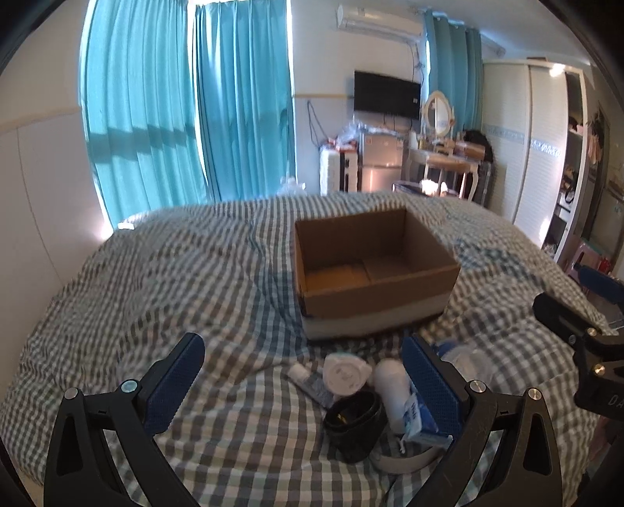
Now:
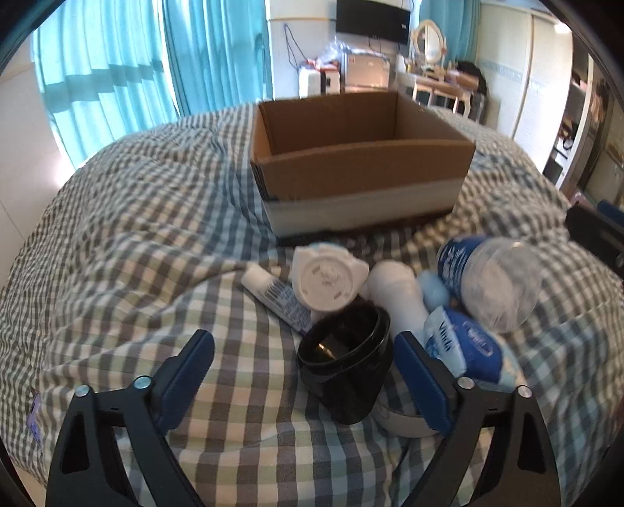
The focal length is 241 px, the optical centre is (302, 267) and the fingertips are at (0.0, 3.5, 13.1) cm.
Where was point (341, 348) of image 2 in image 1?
[351, 417]
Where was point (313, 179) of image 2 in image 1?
[338, 306]
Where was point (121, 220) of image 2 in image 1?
[188, 313]
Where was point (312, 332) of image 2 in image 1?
[334, 407]
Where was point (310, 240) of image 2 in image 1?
[333, 343]
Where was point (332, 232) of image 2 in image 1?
[349, 337]
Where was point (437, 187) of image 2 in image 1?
[430, 301]
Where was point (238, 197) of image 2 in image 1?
[276, 299]
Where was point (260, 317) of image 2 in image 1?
[300, 397]
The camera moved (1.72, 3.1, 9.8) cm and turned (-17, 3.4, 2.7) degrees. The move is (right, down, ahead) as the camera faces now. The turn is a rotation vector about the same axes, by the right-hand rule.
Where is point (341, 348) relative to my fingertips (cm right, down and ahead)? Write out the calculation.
Same point in image 1: (351, 417)
Lens distortion: too large to triangulate
Estimated depth ≈ 14.2 cm
Right of the camera ≈ 2.4 cm
Down from the camera ≈ 5.0 cm
Offset = (right, down, depth) - fingertips = (2.4, 5.0, 14.2) - (0.0, 3.5, 13.1) = (2.4, 1.5, 1.1) cm
Between the fingers? maybe
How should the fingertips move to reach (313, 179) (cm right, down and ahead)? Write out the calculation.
Same point in image 1: (338, 306)
Lens distortion: too large to triangulate
Estimated depth ≈ 18.8 cm
Right of the camera ≈ 0.9 cm
Down from the camera ≈ -7.3 cm
Offset = (right, down, depth) - fingertips = (0.9, -7.3, 18.8) - (0.0, 3.5, 13.1) = (0.9, -10.8, 5.7) cm
Between the fingers? no
